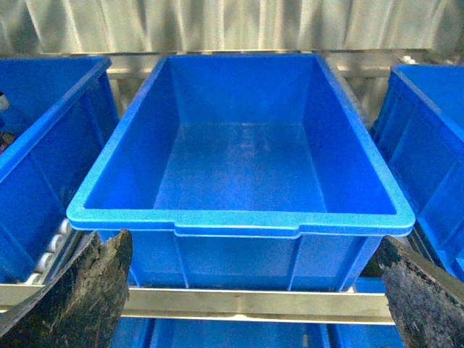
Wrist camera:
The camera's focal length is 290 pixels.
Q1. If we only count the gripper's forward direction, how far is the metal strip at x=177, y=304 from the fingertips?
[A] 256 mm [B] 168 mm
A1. B

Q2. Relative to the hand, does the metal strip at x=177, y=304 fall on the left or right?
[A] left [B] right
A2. A

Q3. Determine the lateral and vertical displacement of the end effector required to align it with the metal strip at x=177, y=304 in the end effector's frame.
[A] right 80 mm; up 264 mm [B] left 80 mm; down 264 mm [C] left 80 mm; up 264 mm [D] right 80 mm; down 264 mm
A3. B

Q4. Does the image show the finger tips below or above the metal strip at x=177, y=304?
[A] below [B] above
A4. B

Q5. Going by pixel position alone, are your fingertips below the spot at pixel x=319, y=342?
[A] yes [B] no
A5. B

